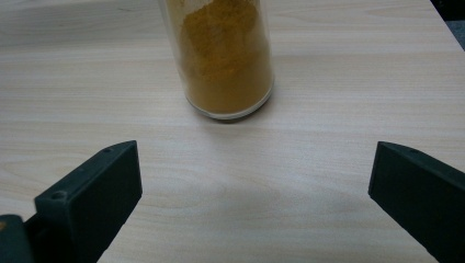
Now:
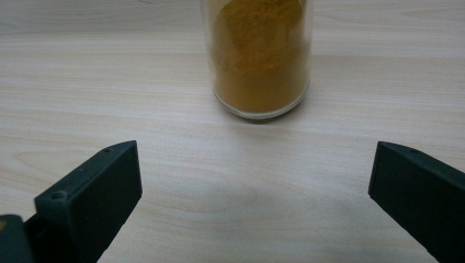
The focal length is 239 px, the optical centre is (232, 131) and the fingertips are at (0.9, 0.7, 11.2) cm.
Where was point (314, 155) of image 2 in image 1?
[279, 150]
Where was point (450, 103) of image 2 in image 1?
[402, 96]
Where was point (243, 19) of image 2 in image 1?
[206, 28]
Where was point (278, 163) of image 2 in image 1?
[245, 160]
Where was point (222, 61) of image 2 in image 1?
[188, 69]
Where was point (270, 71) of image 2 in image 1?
[231, 75]
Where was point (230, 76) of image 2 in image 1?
[196, 81]
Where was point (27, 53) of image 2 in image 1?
[10, 65]
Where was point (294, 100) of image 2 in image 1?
[259, 100]
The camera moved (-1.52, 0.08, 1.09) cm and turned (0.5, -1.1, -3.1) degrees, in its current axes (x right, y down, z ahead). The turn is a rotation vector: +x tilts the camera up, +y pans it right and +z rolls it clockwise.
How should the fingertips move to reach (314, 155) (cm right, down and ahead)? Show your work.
In image 1: (279, 150)
Lens distortion: small
With the camera's turn undone = (279, 150) rotated by (-0.5, 1.1, 3.1) degrees = (283, 155)
Parallax in x = 283 - 314 = -31 px
Pixels from centre = 283 - 232 = 51 px
Depth = (focal length · move right - pixels from centre · move ahead) / parallax = (239 · (-1.52) - 51 · 1.09) / (-31) = (-363.28 - 55.59) / (-31) = -418.87 / (-31) = 13.5 cm
Right of the camera = (x - centre x) · depth / focal length = (314 - 232) · 13.5 / 239 = 4.6 cm
Down from the camera = (y - centre y) · depth / focal length = (155 - 131) · 13.5 / 239 = 1.4 cm
Offset = (right, down, depth) - fingertips = (4.6, 1.4, 13.5) - (0.9, 0.7, 11.2) = (3.7, 0.7, 2.3) cm
Would closing now pinch that exact spot? no
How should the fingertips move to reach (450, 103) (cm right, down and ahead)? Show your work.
In image 1: (402, 96)
Lens distortion: small
With the camera's turn undone = (402, 96) rotated by (-0.5, 1.1, 3.1) degrees = (410, 107)
Parallax in x = 410 - 450 = -40 px
Pixels from centre = 410 - 232 = 178 px
Depth = (focal length · move right - pixels from centre · move ahead) / parallax = (239 · (-1.52) - 178 · 1.09) / (-40) = (-363.28 - 194.02) / (-40) = -557.3 / (-40) = 13.9 cm
Right of the camera = (x - centre x) · depth / focal length = (450 - 232) · 13.9 / 239 = 12.7 cm
Down from the camera = (y - centre y) · depth / focal length = (103 - 131) · 13.9 / 239 = -1.6 cm
Offset = (right, down, depth) - fingertips = (12.7, -1.6, 13.9) - (0.9, 0.7, 11.2) = (11.8, -2.3, 2.7) cm
Would closing now pinch that exact spot? no
